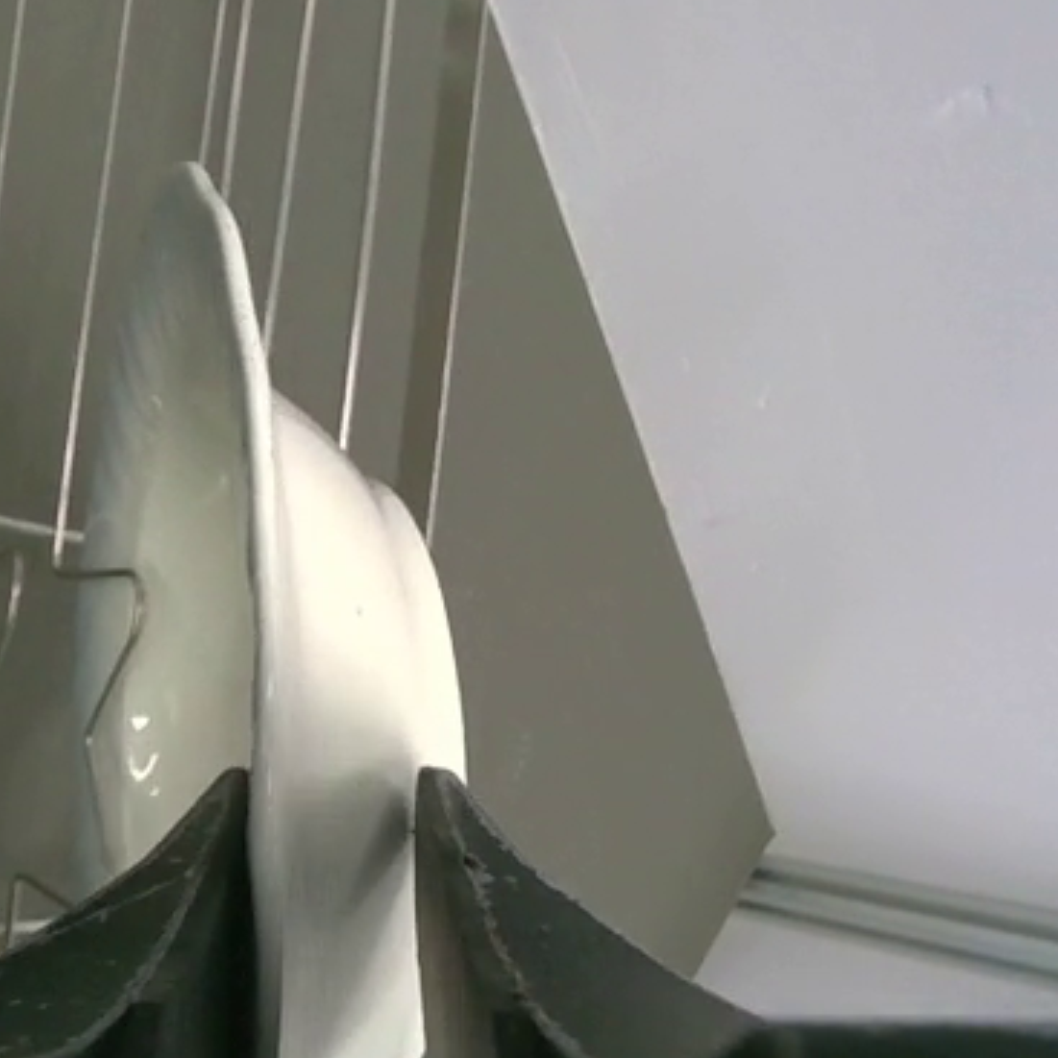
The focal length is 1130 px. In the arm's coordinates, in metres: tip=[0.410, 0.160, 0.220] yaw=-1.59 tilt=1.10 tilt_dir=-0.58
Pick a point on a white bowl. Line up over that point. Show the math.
White bowl: pixel (344, 664)
Spot straight below the gripper: (340, 796)
Gap right in the image: about -0.007 m
Gap up in the image: about 0.018 m
Image right, in the arm's axes = (cos(yaw), sin(yaw)) = (cos(-1.59), sin(-1.59)) = (-0.019, -1.000)
Image up, in the arm's axes = (-sin(yaw), cos(yaw)) = (1.000, -0.019)
Move = gap right * image right + gap up * image up = -0.007 * (-0.019, -1.000) + 0.018 * (1.000, -0.019) = (0.018, 0.007) m
Goal = tip + move = (0.410, 0.160) + (0.018, 0.007) = (0.428, 0.167) m
Distance to move = sqrt(0.018^2 + 0.007^2) = 0.019 m
Lined up before moving (within 0.02 m)? 0.019 < 0.02, so yes
